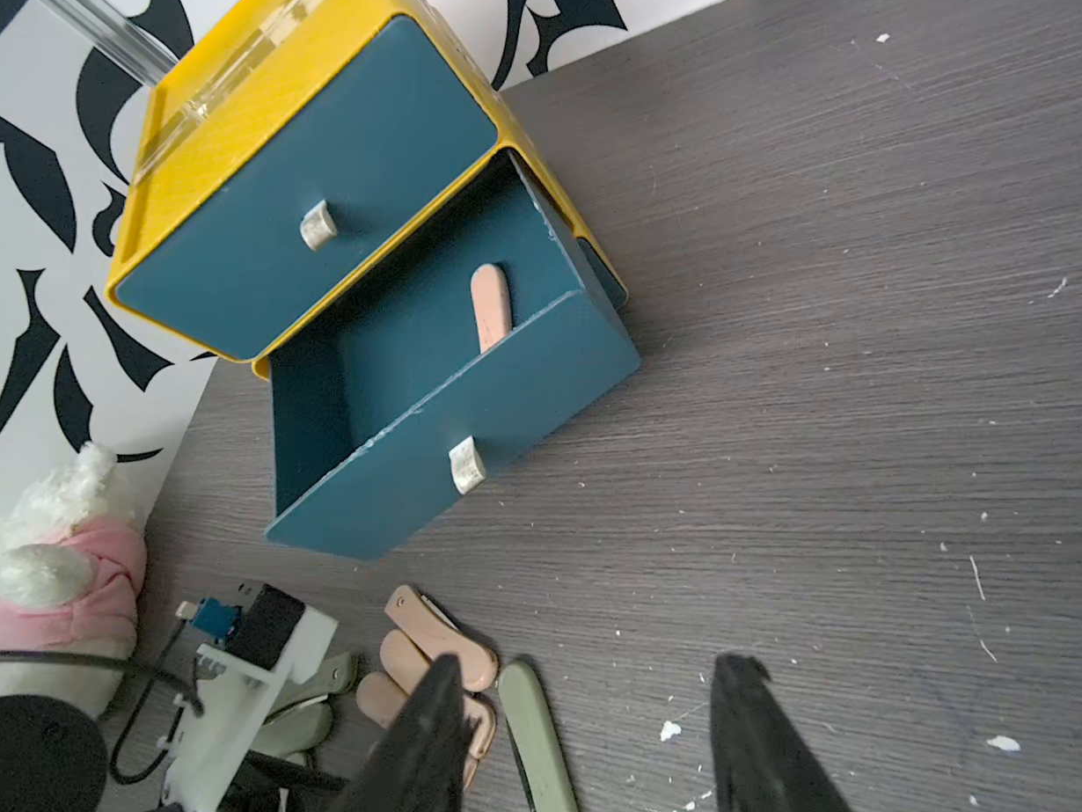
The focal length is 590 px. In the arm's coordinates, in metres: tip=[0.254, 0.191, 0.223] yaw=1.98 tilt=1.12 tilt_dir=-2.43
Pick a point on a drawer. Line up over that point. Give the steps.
Drawer: at (395, 129)
Going straight down, the gripper lands at: (866, 729)
Offset right in the picture: about -0.117 m
Offset up in the picture: about 0.210 m
Picture right, in the arm's axes = (cos(yaw), sin(yaw)) = (cos(1.98), sin(1.98)) = (-0.398, 0.917)
Picture up, in the arm's axes = (-sin(yaw), cos(yaw)) = (-0.917, -0.398)
Move = offset right * picture right + offset up * picture up = -0.117 * (-0.398, 0.917) + 0.210 * (-0.917, -0.398) = (-0.146, -0.191) m
Target = tip + move = (0.254, 0.191) + (-0.146, -0.191) = (0.108, 0.000) m
Distance to move = sqrt((-0.146)^2 + (-0.191)^2) = 0.240 m
Lined up before the move (within 0.02 m)? 0.240 >= 0.02, so no
